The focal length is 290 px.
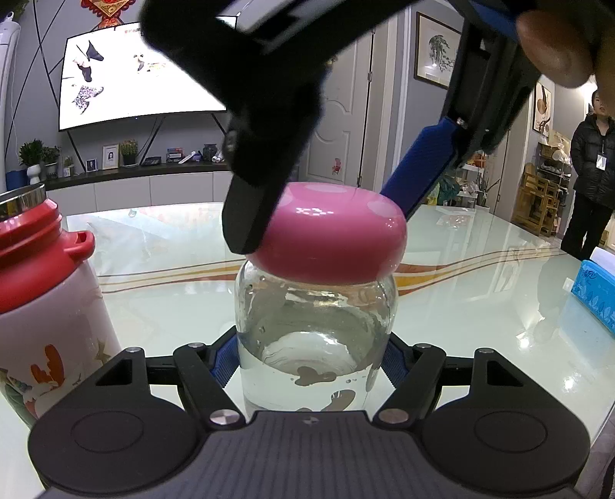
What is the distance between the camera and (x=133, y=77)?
4.297 ft

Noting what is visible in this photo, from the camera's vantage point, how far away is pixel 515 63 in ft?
0.219

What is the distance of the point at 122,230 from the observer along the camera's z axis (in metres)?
0.392

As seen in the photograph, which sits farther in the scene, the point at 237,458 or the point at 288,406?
the point at 288,406

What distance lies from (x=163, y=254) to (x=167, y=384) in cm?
29.0

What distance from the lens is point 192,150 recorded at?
5.564 ft

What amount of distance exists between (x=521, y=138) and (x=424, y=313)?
3360mm

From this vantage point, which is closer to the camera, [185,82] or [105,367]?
[105,367]

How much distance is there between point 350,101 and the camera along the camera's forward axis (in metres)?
2.151

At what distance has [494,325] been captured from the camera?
0.842ft

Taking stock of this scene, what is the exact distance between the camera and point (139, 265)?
0.299 meters

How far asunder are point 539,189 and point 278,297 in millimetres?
3708

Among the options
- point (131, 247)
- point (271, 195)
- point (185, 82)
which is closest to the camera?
point (271, 195)

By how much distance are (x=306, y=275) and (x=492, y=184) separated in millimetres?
3340

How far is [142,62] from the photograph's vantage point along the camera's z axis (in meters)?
1.286

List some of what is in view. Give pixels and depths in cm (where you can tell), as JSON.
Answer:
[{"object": "dark coat", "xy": [592, 173]}, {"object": "blue tissue box", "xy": [596, 292]}, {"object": "pink dotted cap", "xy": [334, 238], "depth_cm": 6.9}, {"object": "clear glass bottle", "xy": [315, 326]}, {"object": "glossy table", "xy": [461, 288], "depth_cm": 32.3}]

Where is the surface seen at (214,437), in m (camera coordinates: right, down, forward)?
(-0.021, 0.038, 0.050)

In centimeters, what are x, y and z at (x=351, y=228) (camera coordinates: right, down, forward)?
(1.0, -0.8, 6.9)
